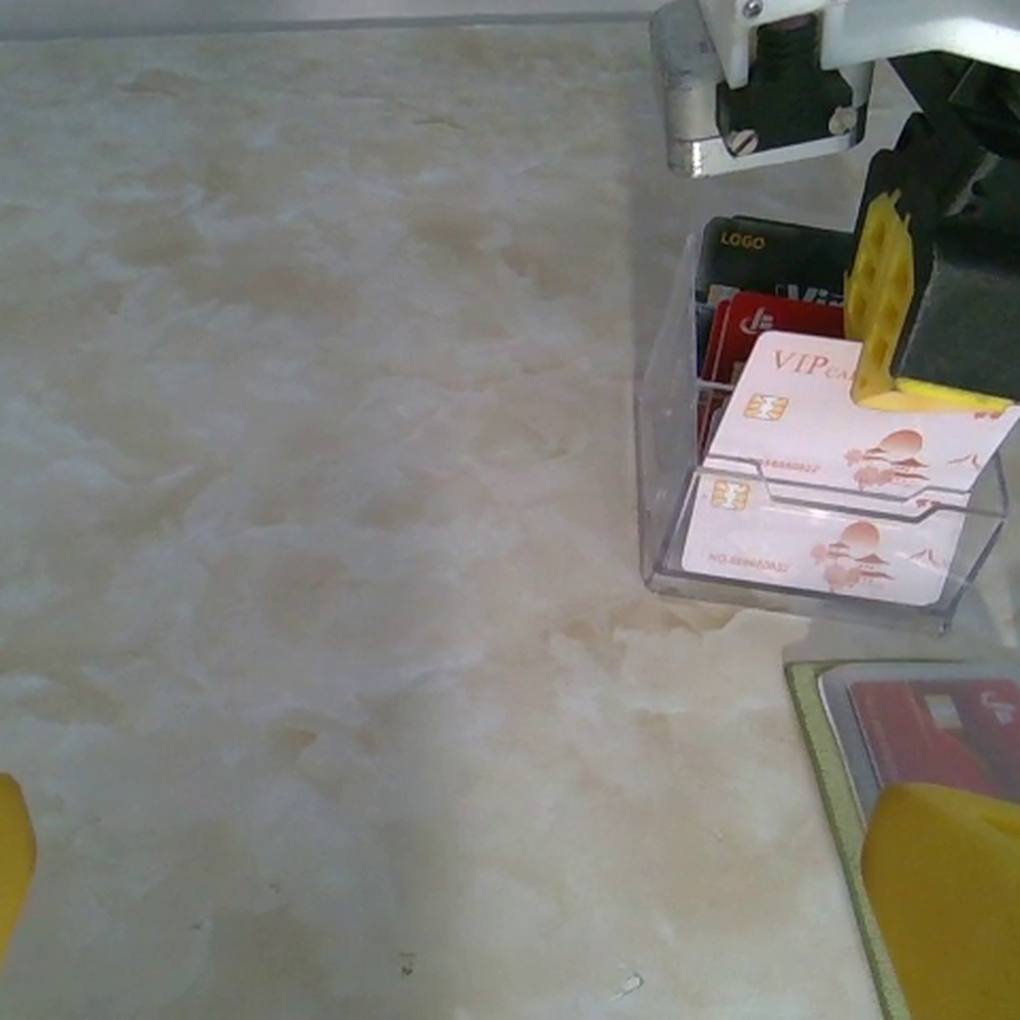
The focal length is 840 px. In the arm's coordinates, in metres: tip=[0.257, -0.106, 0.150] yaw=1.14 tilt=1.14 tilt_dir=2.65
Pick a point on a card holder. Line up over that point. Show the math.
Card holder: pixel (891, 562)
Spot straight below the gripper: (374, 1017)
Error right in the picture ≈ 0.162 m
Error up in the picture ≈ 0.129 m
Picture right, in the arm's axes = (cos(yaw), sin(yaw)) = (cos(1.14), sin(1.14)) = (0.418, 0.909)
Picture up, in the arm's axes = (-sin(yaw), cos(yaw)) = (-0.909, 0.418)
Move = error right × picture right + error up × picture up = 0.162 × (0.418, 0.909) + 0.129 × (-0.909, 0.418) = (-0.050, 0.201) m
Target = tip + move = (0.257, -0.106) + (-0.050, 0.201) = (0.207, 0.095) m
Distance to move = √((-0.050)² + 0.201²) = 0.207 m
Lined up to begin with (within 0.02 m)? 0.207 ≥ 0.02, so no
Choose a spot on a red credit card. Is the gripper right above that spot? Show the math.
Red credit card: pixel (967, 734)
Spot straight below the gripper: (374, 1017)
Error right in the picture ≈ 0.172 m
Error up in the picture ≈ 0.074 m
Picture right, in the arm's axes = (cos(yaw), sin(yaw)) = (cos(1.14), sin(1.14)) = (0.418, 0.909)
Picture up, in the arm's axes = (-sin(yaw), cos(yaw)) = (-0.909, 0.418)
Move = error right × picture right + error up × picture up = 0.172 × (0.418, 0.909) + 0.074 × (-0.909, 0.418) = (0.005, 0.187) m
Target = tip + move = (0.257, -0.106) + (0.005, 0.187) = (0.262, 0.081) m
Distance to move = √(0.005² + 0.187²) = 0.187 m
Lined up (within 0.02 m)? 0.187 ≥ 0.02, so no
